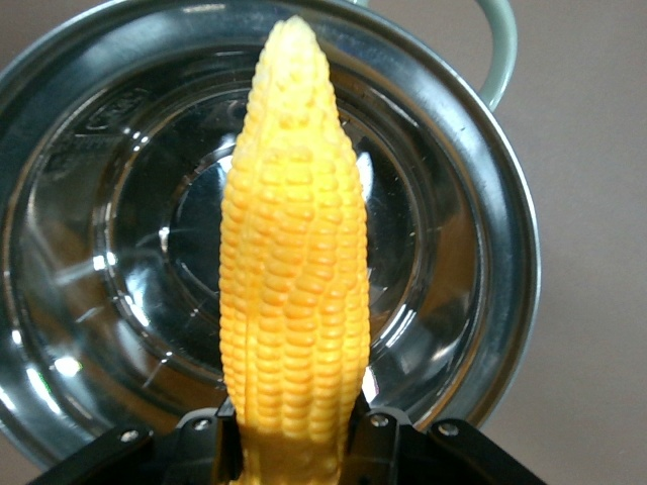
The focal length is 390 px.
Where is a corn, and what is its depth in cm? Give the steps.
Location: (295, 341)
Endpoints: (221, 252), (366, 250)
Size in the image = sqrt((366 - 221)**2 + (252 - 250)**2) = 145 px
Physical size ~ 4.2 cm
Distance from the camera = focal length * physical size / size in the image = 390 * 4.2 / 145 = 11.3 cm
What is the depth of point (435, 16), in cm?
25.5
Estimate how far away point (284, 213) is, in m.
0.102
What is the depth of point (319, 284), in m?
0.107
